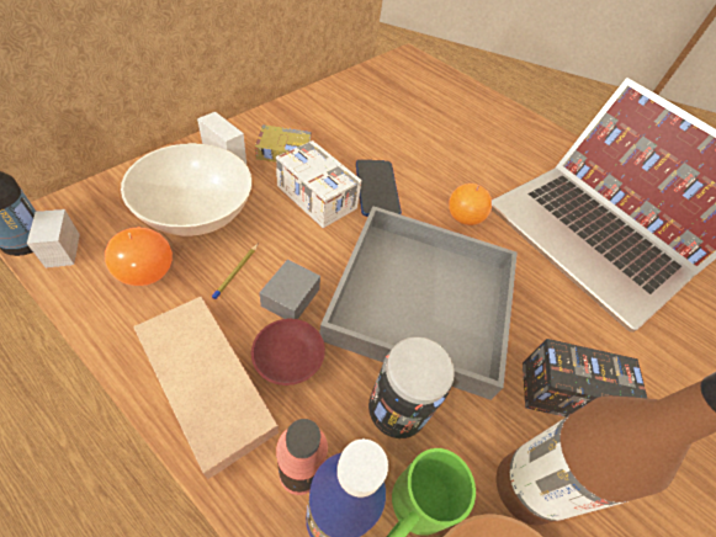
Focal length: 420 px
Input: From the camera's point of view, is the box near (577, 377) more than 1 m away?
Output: no
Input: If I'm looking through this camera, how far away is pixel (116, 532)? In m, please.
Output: around 1.032 m
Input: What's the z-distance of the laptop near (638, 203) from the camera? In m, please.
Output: around 0.753 m
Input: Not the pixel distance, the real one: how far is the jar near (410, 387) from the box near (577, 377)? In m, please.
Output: around 0.225 m
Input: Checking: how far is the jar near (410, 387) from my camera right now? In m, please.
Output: around 0.408 m
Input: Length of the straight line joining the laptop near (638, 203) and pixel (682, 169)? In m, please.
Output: around 0.083 m
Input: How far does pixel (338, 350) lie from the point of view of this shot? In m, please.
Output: around 0.560 m
